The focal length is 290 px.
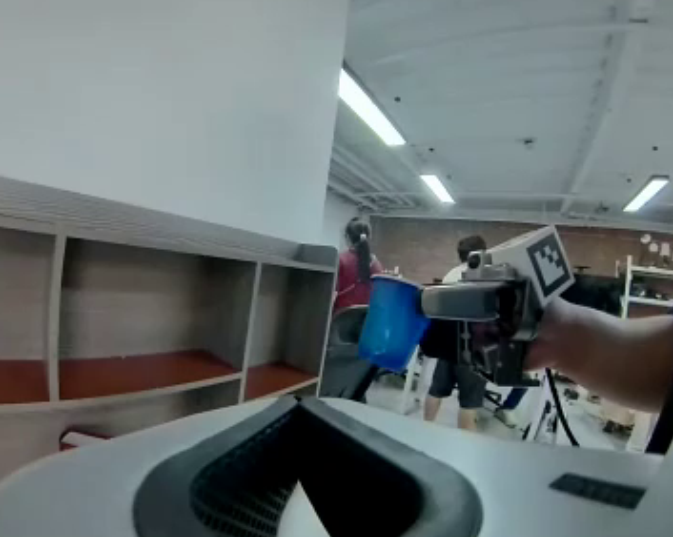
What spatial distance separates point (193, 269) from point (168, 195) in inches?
6.05

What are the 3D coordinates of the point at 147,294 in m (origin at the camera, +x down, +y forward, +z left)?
(0.049, 0.447, 0.335)

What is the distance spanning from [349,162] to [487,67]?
2.178m

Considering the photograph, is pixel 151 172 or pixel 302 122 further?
pixel 302 122

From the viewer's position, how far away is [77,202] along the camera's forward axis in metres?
0.317

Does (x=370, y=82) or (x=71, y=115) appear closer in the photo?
(x=71, y=115)

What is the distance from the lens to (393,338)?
0.805 ft

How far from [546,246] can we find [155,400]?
2.135 ft

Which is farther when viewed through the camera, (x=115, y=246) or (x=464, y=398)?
(x=464, y=398)

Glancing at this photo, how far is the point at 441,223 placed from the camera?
15.847 ft

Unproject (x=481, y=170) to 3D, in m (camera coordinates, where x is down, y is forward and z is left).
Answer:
(-1.304, 3.650, -1.983)

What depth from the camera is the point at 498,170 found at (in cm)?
354.4

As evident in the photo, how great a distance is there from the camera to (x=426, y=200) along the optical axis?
4.728 meters

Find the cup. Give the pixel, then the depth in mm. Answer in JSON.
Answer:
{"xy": [393, 315], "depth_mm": 246}

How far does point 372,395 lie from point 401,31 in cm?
317.0

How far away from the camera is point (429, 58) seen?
182.7 centimetres

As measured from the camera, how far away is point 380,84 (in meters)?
2.240

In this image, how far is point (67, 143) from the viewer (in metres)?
0.295
